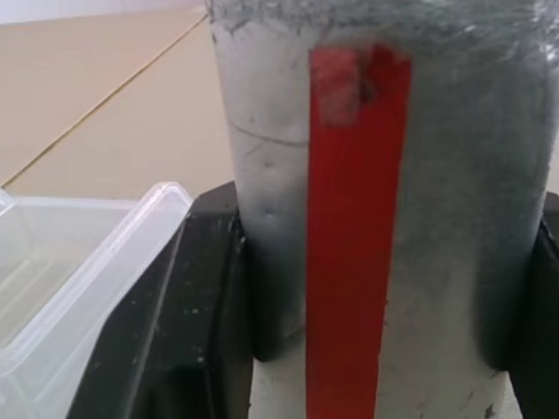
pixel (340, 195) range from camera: 6 centimeters
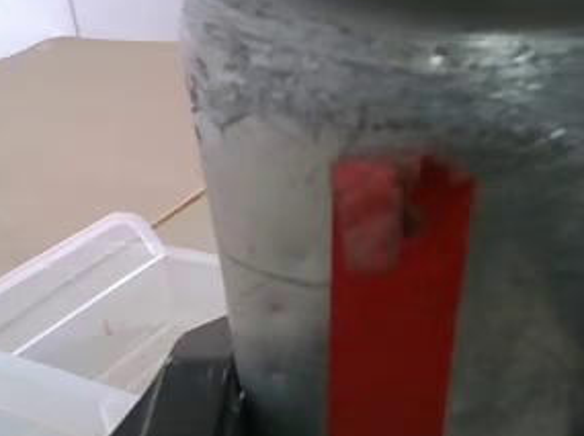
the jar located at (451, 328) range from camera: 6 centimeters
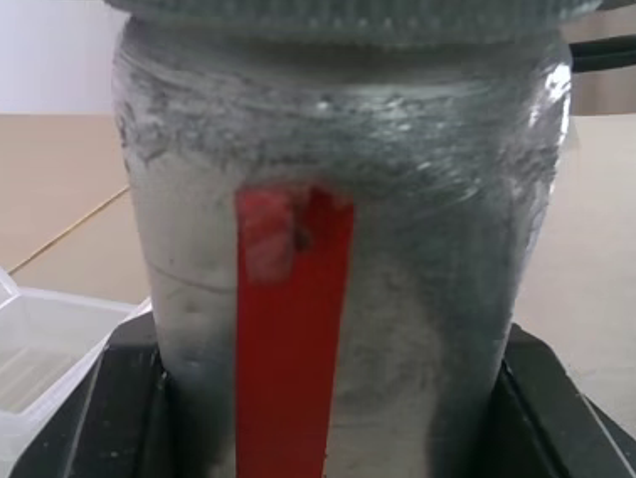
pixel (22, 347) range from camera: 29 centimeters
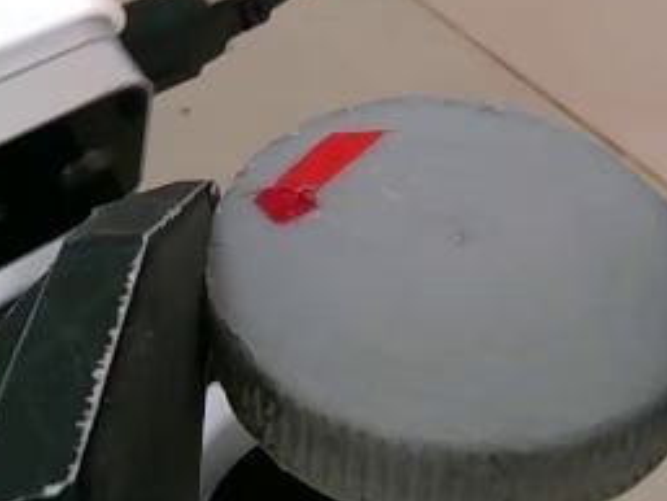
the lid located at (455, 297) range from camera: 9 centimeters
